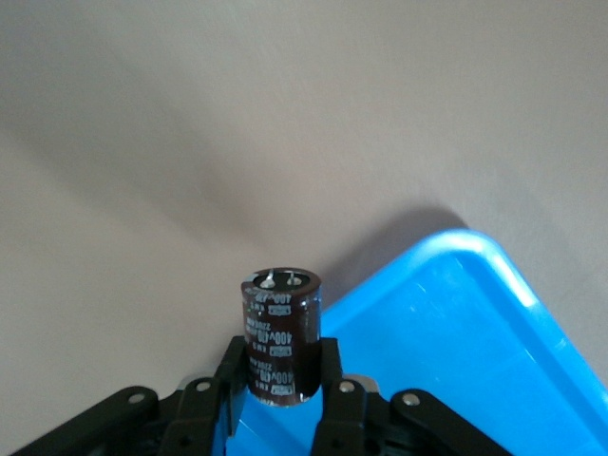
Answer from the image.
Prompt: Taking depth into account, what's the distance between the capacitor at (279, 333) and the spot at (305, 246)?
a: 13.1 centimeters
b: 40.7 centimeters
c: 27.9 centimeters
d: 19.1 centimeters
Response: a

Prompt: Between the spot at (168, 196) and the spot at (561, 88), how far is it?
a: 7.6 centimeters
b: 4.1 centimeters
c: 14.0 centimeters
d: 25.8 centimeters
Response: d

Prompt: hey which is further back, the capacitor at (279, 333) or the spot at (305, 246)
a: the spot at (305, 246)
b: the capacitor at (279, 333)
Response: a

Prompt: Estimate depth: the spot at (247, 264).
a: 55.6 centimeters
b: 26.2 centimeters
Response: b

